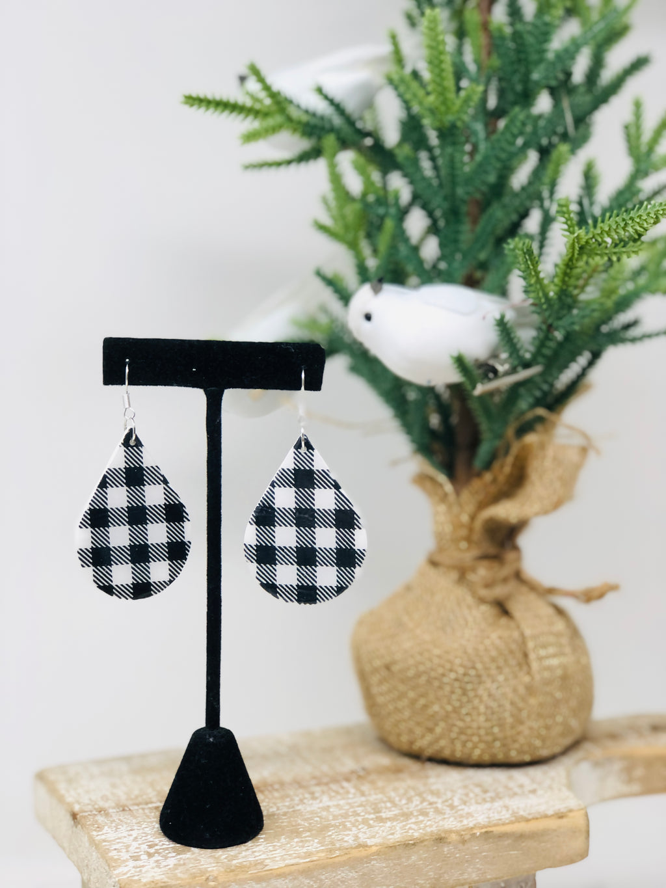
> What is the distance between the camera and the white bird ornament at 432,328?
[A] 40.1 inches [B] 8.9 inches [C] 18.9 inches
C
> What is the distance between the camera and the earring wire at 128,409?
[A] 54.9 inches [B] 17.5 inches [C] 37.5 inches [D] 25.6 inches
B
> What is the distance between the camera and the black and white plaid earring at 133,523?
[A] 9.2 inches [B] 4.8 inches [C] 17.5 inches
C
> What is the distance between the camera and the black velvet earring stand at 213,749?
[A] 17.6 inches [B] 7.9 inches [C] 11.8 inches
A
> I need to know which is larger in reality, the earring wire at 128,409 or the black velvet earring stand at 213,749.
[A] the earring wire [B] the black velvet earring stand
B
